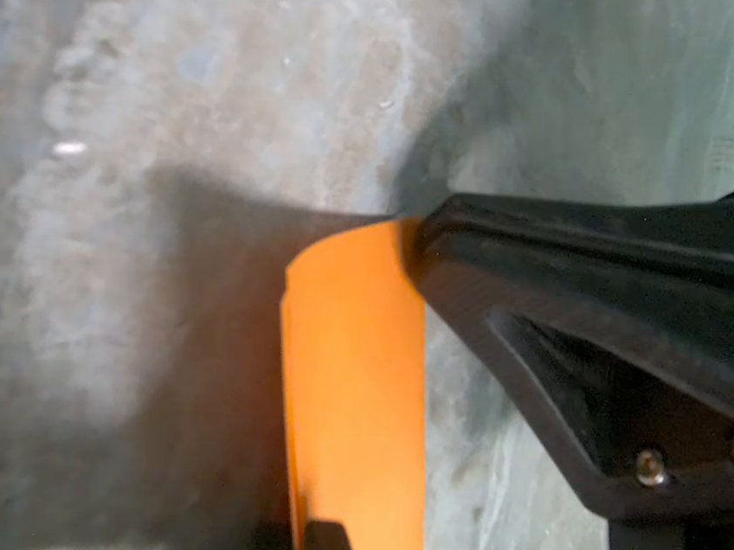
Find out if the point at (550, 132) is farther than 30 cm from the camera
Nope
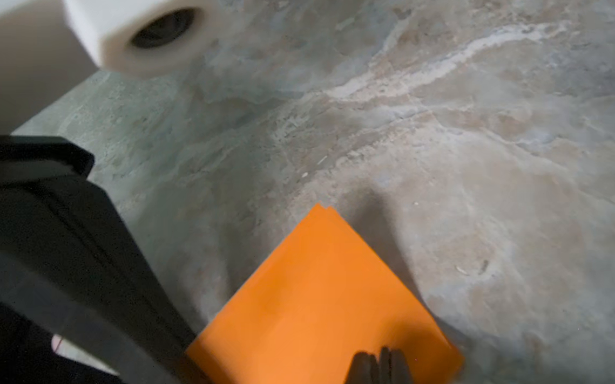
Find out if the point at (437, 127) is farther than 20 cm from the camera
Nope
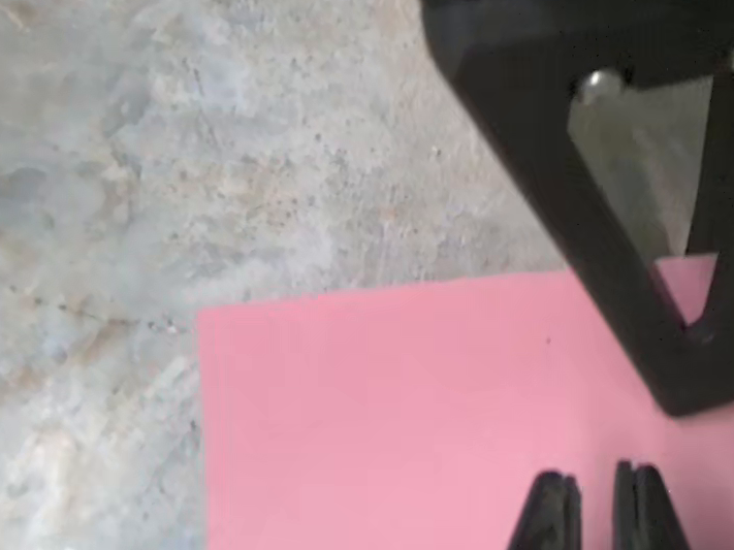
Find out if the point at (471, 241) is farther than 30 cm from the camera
Nope
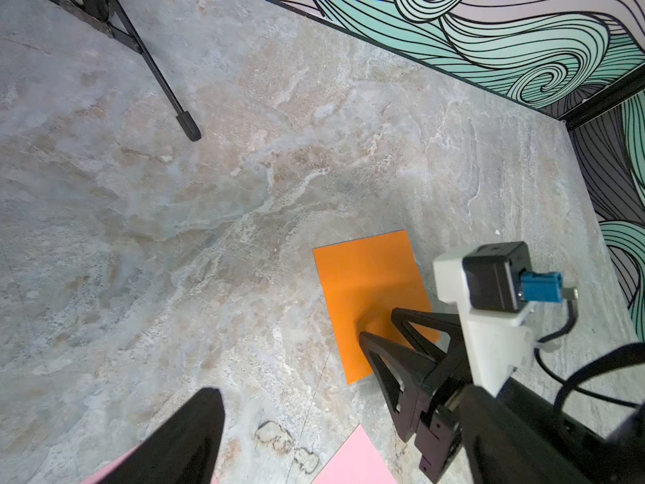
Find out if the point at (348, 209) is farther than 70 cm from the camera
Nope
